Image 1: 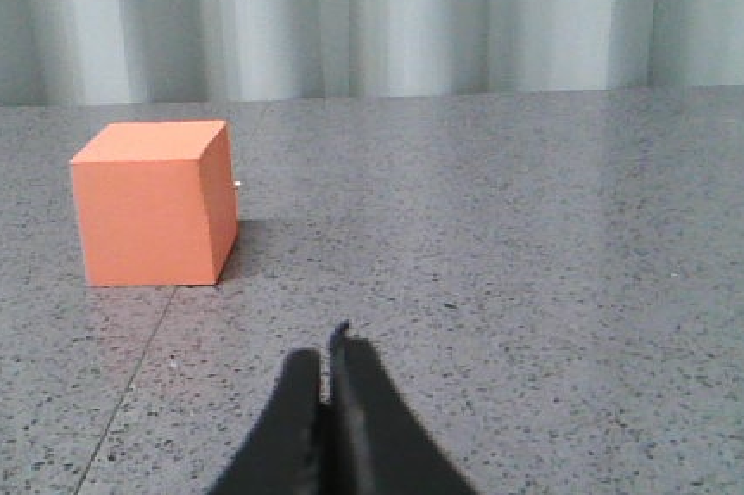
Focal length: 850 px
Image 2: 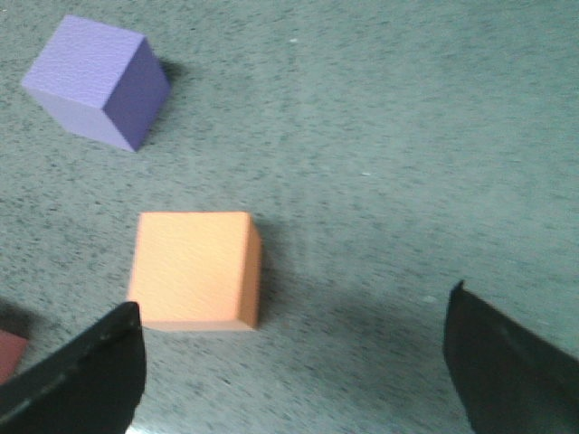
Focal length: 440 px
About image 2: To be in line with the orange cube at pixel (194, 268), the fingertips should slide 0.052 m to the left.
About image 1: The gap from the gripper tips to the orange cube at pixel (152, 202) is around 0.277 m.
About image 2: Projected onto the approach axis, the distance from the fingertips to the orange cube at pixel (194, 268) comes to 0.111 m.
